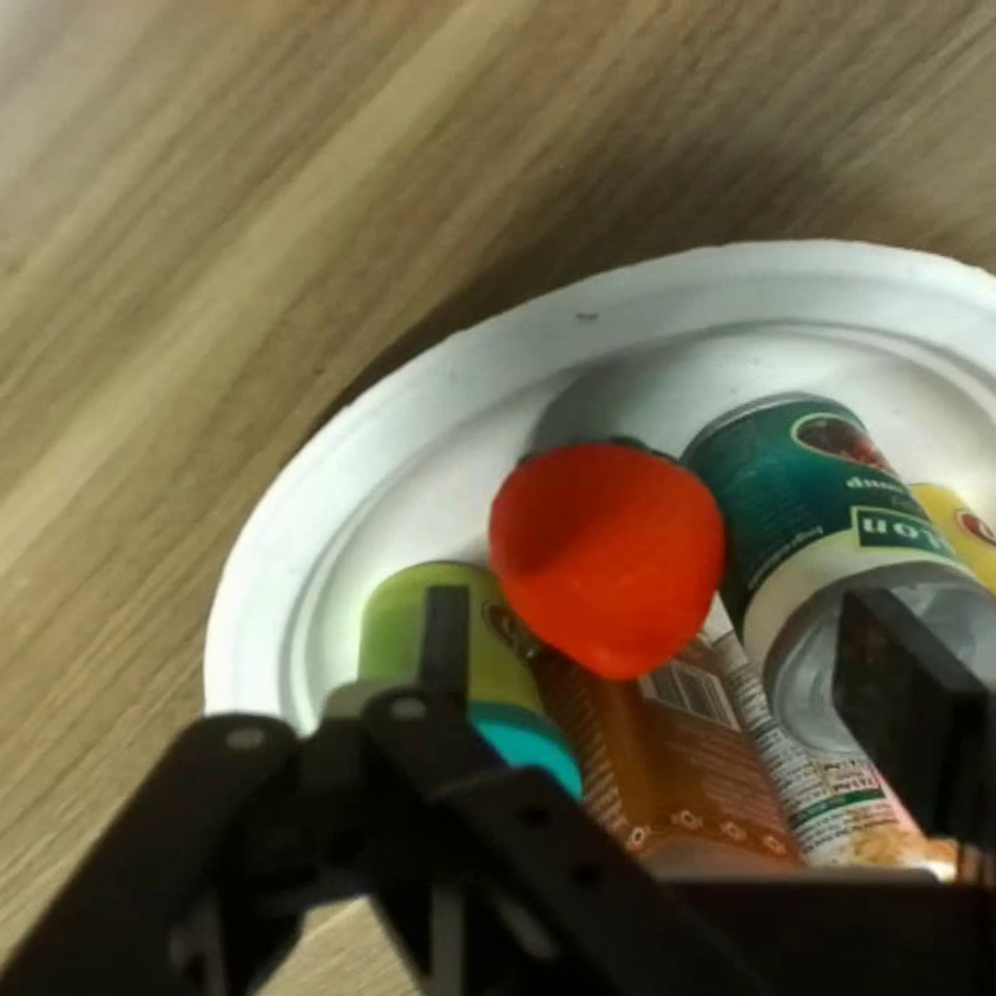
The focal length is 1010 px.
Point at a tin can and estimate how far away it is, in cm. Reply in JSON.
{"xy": [834, 534], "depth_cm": 18.5}
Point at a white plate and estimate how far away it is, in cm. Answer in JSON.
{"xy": [877, 327], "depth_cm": 19.2}
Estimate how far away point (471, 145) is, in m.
0.181
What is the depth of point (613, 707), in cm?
21.6
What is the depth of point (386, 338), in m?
0.202
